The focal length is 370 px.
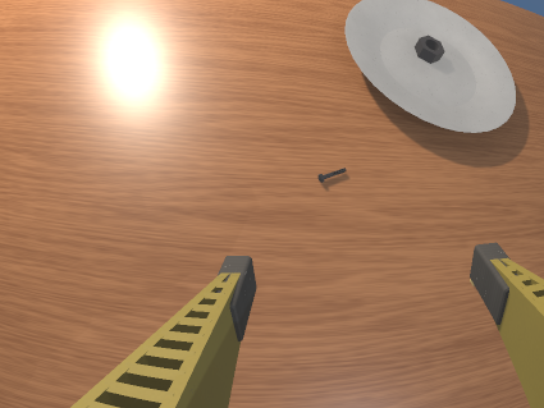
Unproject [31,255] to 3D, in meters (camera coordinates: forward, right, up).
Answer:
(0.266, -0.203, -0.049)

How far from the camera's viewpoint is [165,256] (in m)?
0.283

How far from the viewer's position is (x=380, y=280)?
0.961 ft

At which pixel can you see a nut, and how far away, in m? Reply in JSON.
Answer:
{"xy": [426, 53], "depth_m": 0.391}

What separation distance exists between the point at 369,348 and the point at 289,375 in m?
0.065

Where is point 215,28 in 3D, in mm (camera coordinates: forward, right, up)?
(386, -70, 196)

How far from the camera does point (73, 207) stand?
0.943 feet

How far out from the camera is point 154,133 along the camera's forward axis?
12.76 inches

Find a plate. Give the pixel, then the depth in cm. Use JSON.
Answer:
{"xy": [439, 86], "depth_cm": 38.7}

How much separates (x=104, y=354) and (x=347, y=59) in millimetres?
380

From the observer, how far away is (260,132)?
0.337 m

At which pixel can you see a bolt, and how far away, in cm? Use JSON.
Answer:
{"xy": [330, 174], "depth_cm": 32.1}

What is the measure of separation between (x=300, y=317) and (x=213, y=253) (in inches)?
3.27

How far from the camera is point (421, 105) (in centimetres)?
36.4

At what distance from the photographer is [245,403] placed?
24.6 cm

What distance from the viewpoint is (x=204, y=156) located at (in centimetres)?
32.1
